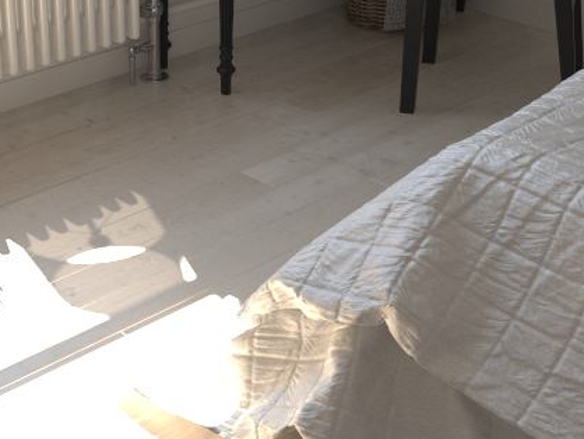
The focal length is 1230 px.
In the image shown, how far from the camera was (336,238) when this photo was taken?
185cm

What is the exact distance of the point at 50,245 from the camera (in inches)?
98.9

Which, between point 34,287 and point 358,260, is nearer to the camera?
point 358,260

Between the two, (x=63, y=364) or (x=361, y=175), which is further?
(x=361, y=175)

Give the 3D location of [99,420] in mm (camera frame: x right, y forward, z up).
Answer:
(-314, 2014, -326)

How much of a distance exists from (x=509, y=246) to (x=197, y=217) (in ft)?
3.37

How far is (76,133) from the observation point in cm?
301

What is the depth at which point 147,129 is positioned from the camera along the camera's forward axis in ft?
9.98

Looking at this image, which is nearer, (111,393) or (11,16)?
(111,393)

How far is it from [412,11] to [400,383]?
1451 millimetres

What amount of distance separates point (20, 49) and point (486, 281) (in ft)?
5.18

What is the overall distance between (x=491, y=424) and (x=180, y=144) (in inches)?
54.5

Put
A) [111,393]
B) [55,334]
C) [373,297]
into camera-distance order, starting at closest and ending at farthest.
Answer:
[373,297], [111,393], [55,334]

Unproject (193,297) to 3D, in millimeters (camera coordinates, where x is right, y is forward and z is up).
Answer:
(-189, 2359, -147)

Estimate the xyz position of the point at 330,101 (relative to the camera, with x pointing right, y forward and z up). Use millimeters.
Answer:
(99, 3232, 309)

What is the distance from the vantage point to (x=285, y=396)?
187 centimetres

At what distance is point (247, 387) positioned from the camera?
1.94 metres

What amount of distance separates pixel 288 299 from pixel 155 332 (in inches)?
17.7

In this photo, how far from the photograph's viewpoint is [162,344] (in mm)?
2213

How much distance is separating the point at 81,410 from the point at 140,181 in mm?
852

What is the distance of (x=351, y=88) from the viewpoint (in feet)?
10.9

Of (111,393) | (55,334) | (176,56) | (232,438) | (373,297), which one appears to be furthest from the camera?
(176,56)

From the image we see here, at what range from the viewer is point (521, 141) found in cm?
181
